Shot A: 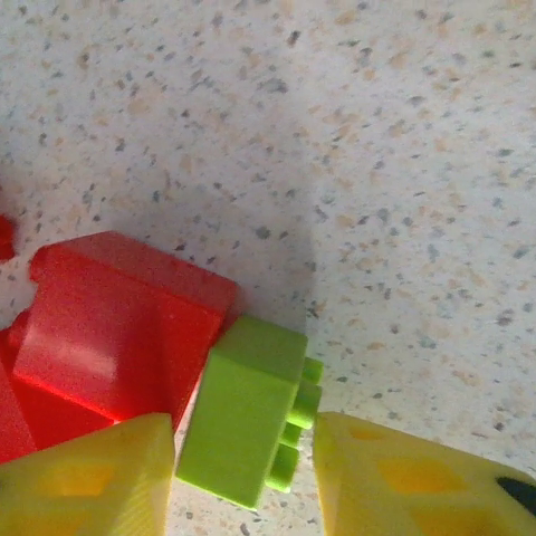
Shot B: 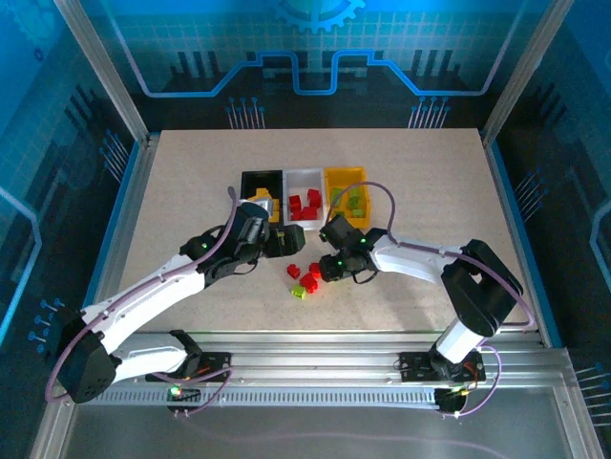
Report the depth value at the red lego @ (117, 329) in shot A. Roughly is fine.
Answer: about 92 mm
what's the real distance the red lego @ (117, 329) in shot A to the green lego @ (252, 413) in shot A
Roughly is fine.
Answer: about 33 mm
